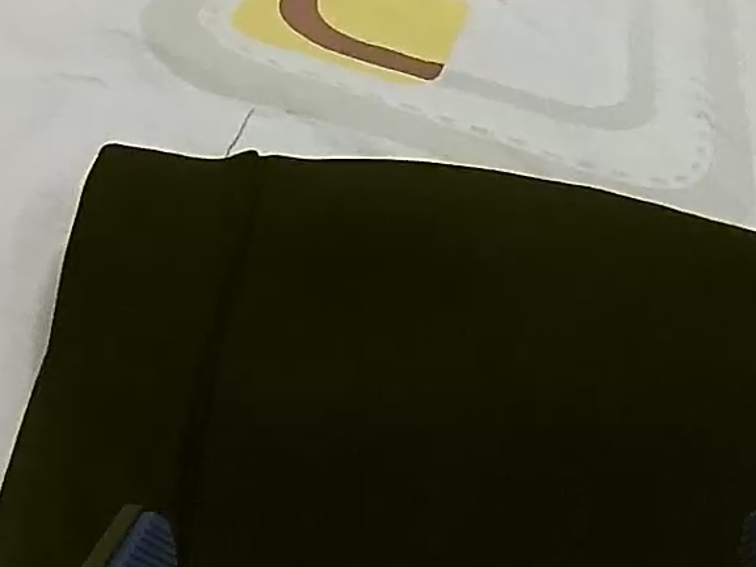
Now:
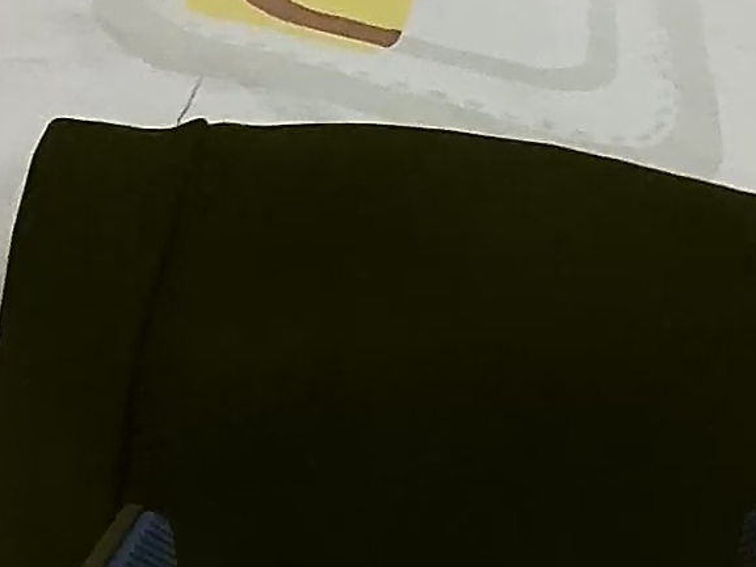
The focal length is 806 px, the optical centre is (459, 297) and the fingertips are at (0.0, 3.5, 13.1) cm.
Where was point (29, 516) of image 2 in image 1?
[83, 538]
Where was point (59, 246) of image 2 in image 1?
[114, 274]
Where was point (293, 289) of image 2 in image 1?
[346, 323]
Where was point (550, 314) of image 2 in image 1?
[593, 355]
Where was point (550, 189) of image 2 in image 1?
[590, 229]
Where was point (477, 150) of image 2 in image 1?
[521, 189]
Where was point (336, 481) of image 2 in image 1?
[386, 512]
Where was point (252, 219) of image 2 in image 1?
[306, 253]
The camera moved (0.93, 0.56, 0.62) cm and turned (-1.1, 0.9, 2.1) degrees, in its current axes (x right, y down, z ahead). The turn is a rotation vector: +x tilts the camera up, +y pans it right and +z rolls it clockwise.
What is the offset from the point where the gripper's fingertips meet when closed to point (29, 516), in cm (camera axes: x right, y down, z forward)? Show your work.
Same point in image 1: (83, 538)
Lens distortion: too large to triangulate
Depth by eye ≈ 14.8 cm
Right of the camera ≈ -9.1 cm
Down from the camera ≈ 4.6 cm
Offset = (right, down, depth) - fingertips = (-9.1, 4.6, 14.8) - (0.0, 3.5, 13.1) = (-9.1, 1.1, 1.7) cm
Between the fingers? no
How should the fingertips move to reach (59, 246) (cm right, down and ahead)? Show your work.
Same point in image 1: (114, 274)
Lens distortion: too large to triangulate
Depth by eye ≈ 18.4 cm
Right of the camera ≈ -10.0 cm
Down from the camera ≈ -1.3 cm
Offset = (right, down, depth) - fingertips = (-10.0, -1.3, 18.4) - (0.0, 3.5, 13.1) = (-10.0, -4.8, 5.3) cm
Between the fingers? no
